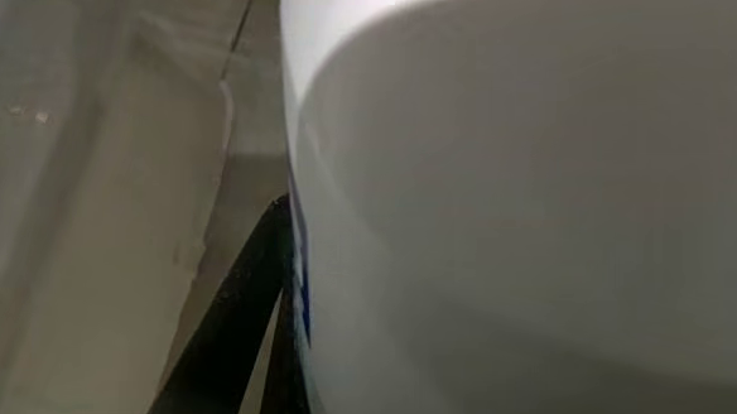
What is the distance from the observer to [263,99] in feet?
2.02

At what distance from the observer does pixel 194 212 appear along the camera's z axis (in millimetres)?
557

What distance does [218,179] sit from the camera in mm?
590

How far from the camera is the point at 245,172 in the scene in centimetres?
59.4
